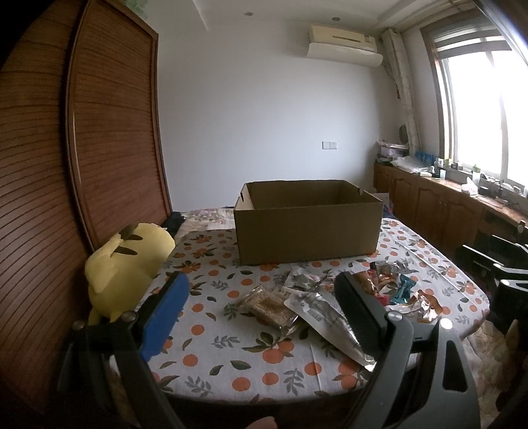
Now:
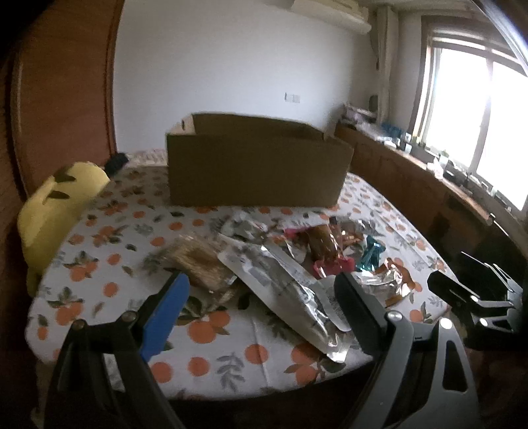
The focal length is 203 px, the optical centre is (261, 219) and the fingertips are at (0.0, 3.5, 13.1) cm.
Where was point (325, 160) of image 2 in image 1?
[362, 217]
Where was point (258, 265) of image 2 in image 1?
[314, 306]
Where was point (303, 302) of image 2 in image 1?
[347, 330]
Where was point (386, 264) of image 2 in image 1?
[417, 296]
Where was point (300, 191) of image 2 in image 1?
[344, 244]
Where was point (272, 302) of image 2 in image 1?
[324, 332]
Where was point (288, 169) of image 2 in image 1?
[333, 229]
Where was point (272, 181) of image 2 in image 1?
[320, 240]
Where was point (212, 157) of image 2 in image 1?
[272, 227]
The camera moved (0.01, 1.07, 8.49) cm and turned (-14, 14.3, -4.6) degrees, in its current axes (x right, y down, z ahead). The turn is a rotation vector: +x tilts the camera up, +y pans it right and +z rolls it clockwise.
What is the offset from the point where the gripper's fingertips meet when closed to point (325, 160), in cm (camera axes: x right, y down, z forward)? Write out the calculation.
Same point in image 1: (362, 217)
Lens distortion: too large to triangulate
Depth ≈ 31.8 cm
Right of the camera ≈ 10.7 cm
Down from the camera ≈ -9.9 cm
Offset = (right, down, depth) - fingertips = (10.7, -9.9, 31.8) - (0.0, 3.5, 13.1) = (10.7, -13.4, 18.7) cm
Between the fingers? no
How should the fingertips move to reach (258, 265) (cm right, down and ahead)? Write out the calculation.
Same point in image 1: (314, 306)
Lens distortion: too large to triangulate
Depth ≈ 21.2 cm
Right of the camera = (x - centre x) × depth / focal length = (258 - 261) × 21.2 / 203 = -0.3 cm
Down from the camera = (y - centre y) × depth / focal length = (265 - 219) × 21.2 / 203 = 4.8 cm
Offset = (right, down, depth) - fingertips = (-0.3, 4.8, 21.2) - (0.0, 3.5, 13.1) = (-0.3, 1.3, 8.1) cm
Between the fingers? no
